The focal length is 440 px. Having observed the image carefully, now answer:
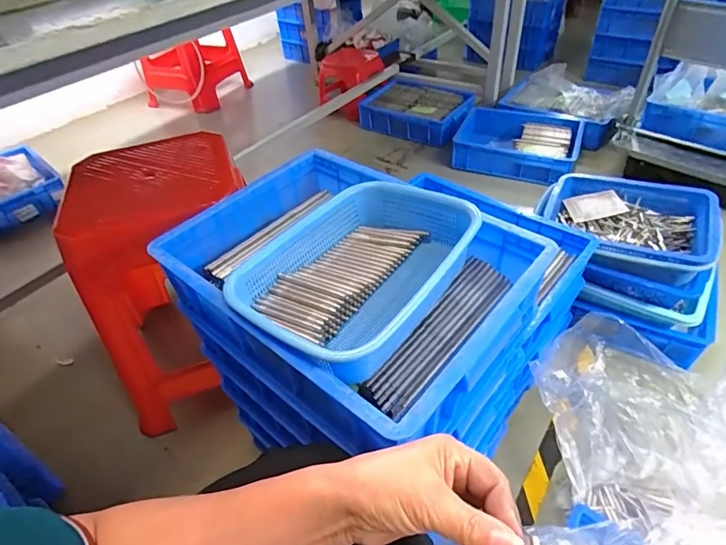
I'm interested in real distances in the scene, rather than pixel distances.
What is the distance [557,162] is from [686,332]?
0.74 meters

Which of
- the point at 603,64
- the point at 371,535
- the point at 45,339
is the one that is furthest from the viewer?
the point at 603,64

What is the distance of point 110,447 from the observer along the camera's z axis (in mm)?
892

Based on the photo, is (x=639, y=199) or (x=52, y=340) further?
(x=52, y=340)

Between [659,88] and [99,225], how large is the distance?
60.22 inches

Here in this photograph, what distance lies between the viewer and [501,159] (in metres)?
1.52

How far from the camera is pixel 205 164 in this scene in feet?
2.62

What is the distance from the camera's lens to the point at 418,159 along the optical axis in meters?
1.68

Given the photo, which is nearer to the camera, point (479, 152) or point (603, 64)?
point (479, 152)

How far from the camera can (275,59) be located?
8.299ft

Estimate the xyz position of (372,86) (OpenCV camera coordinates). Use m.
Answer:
(0.039, -0.799, 1.890)

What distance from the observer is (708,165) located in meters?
1.26

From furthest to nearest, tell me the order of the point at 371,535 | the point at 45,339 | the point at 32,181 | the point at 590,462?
the point at 32,181 → the point at 45,339 → the point at 590,462 → the point at 371,535

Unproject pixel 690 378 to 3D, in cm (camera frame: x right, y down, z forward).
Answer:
(67.5, 21.9, 90.8)

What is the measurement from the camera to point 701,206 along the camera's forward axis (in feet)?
3.00

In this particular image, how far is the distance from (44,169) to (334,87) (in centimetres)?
126.2

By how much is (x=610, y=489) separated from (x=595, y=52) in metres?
1.95

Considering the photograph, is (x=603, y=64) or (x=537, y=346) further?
(x=603, y=64)

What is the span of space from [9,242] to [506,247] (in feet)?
5.43

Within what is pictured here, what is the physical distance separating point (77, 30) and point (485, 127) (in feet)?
4.97

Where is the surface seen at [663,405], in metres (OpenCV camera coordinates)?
(0.583, 0.259, 0.852)

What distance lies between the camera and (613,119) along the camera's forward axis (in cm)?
158.0

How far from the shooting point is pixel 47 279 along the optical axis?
1.09 metres
